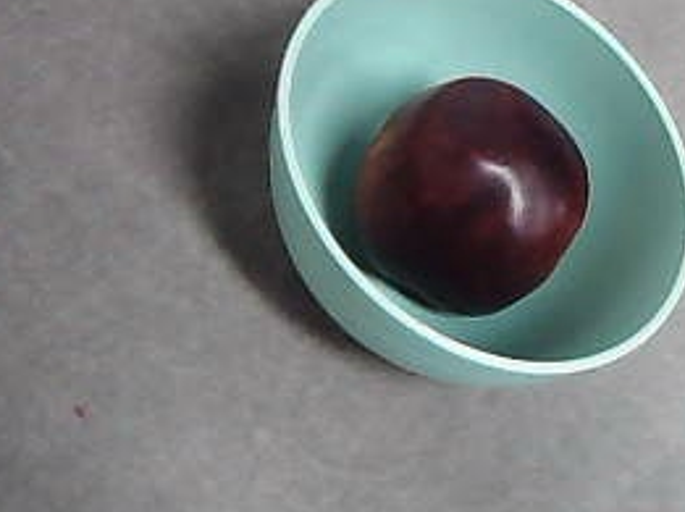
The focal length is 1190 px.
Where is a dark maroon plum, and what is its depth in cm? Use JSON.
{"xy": [473, 174], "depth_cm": 29.8}
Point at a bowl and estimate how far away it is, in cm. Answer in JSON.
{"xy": [413, 22], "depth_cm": 34.1}
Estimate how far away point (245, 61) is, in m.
0.348
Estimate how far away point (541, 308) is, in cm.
34.4
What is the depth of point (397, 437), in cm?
32.9
